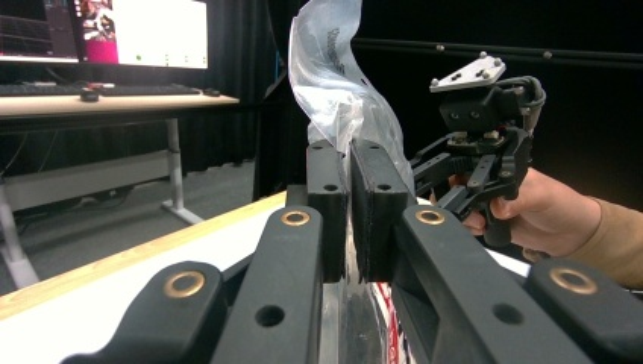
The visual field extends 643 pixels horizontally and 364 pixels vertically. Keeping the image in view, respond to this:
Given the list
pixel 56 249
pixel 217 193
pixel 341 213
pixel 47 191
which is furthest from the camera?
pixel 217 193

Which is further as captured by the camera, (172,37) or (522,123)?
(172,37)

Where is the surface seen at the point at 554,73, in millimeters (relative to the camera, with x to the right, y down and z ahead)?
(648, -298, 900)

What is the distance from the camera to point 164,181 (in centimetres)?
244.8

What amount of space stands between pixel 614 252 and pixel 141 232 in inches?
75.41

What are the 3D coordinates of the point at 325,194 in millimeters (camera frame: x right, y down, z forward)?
(1, 4, 86)

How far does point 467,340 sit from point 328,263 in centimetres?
4.6

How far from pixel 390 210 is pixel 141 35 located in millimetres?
1819

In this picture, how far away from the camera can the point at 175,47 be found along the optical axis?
1667 millimetres

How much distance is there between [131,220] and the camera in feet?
6.11

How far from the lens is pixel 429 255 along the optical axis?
0.06 metres

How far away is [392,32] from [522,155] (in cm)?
106.6

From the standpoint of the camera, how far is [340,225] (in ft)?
0.29

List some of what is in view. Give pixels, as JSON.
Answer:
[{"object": "crinkled film", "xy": [334, 84]}]

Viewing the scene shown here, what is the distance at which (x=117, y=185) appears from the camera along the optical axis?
1699 millimetres

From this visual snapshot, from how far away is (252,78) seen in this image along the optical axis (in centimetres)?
248.6

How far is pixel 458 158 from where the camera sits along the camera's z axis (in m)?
0.29

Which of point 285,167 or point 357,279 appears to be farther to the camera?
point 285,167
